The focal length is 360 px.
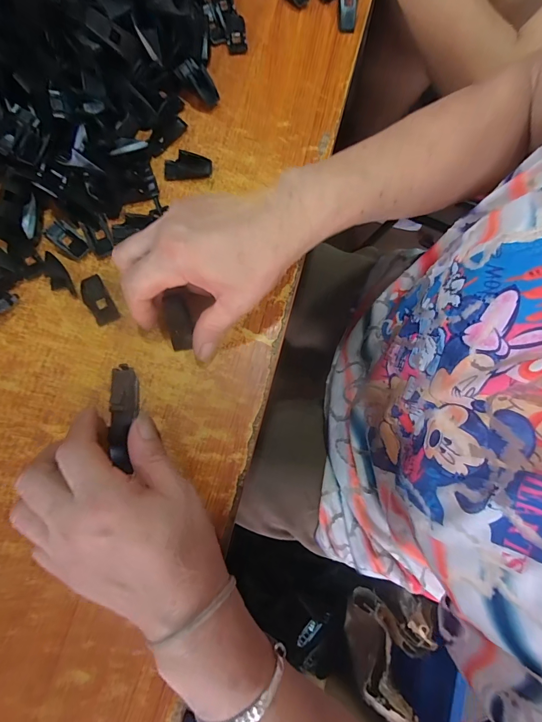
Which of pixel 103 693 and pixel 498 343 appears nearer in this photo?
pixel 498 343

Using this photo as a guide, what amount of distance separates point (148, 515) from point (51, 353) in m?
0.166

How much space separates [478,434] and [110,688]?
28.6cm

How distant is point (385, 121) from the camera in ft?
1.789

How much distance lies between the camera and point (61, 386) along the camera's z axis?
0.917 feet

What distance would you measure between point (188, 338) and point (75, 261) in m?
0.119

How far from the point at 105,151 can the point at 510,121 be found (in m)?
0.309

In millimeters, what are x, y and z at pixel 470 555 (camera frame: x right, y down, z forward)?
(113, 110, 202)

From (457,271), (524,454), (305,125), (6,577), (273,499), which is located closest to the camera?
(524,454)

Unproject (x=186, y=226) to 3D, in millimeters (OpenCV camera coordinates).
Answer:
(-51, -81, 216)

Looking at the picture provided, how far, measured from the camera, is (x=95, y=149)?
0.972 ft

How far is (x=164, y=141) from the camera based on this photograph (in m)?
0.322

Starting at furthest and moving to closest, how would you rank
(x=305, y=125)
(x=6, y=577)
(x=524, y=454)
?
(x=305, y=125), (x=6, y=577), (x=524, y=454)

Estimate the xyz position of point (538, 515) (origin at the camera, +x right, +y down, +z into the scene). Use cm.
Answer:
(12.9, 7.5, 17.3)

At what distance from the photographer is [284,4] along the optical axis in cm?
36.1

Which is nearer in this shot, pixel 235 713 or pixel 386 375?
pixel 235 713

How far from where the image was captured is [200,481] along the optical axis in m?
0.263

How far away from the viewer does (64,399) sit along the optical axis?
278 millimetres

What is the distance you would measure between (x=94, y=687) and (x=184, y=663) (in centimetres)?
9.9

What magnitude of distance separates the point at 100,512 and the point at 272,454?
0.237m

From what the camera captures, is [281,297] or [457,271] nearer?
[457,271]

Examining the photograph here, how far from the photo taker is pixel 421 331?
0.257 m

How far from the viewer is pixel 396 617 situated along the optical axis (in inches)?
23.09
